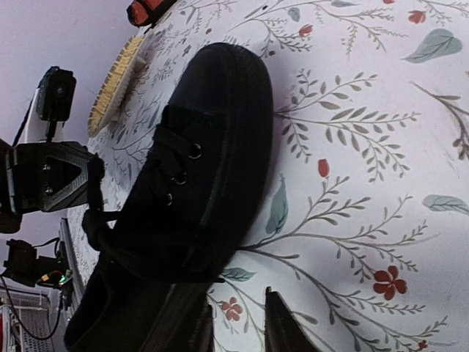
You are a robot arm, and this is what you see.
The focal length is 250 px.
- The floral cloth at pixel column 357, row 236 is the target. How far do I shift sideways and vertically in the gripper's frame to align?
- right by 5.1 cm / up by 2.2 cm
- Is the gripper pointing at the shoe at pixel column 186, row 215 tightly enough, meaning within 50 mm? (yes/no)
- yes
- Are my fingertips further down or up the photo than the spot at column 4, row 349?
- up
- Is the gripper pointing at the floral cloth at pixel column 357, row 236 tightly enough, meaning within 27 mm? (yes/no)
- no
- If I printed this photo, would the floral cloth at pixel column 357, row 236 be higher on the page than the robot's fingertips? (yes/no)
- yes
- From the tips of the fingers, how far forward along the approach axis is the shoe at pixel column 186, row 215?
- approximately 4.5 cm
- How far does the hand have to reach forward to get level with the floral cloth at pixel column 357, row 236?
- approximately 1.4 cm
